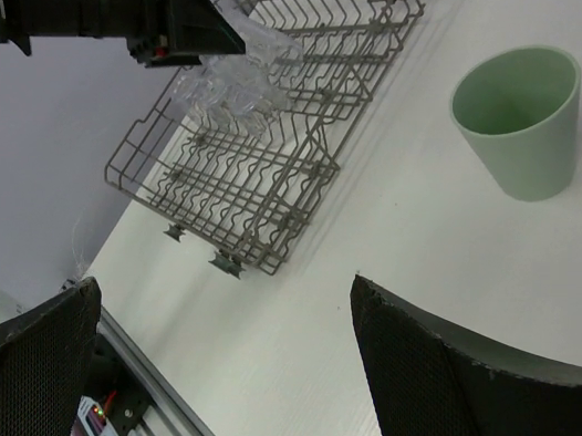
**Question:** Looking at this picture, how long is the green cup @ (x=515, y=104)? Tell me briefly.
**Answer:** The longest visible dimension of the green cup @ (x=515, y=104) is 0.134 meters.

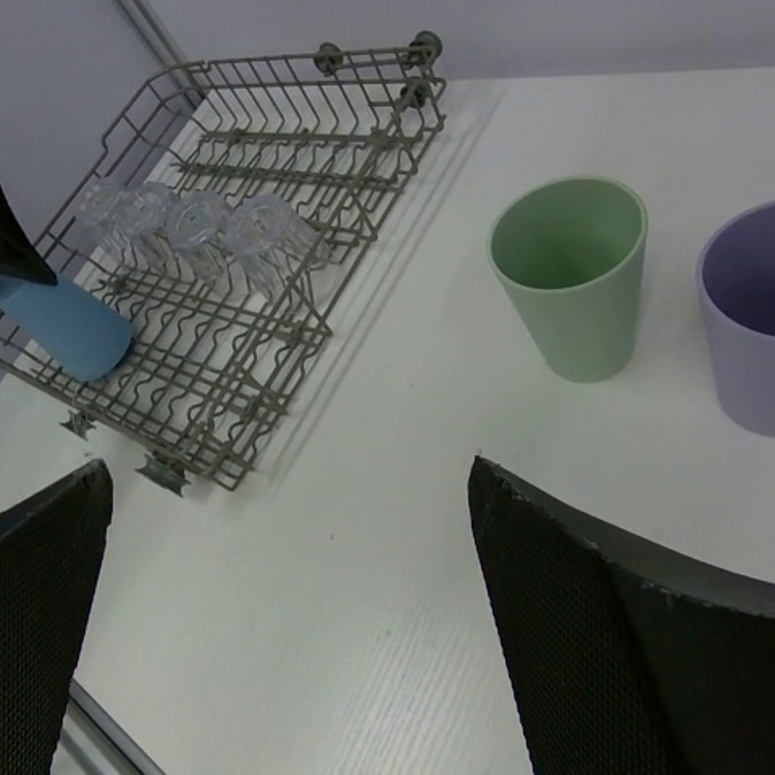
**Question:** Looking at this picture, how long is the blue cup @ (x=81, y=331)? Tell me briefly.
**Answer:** The longest visible dimension of the blue cup @ (x=81, y=331) is 0.124 meters.

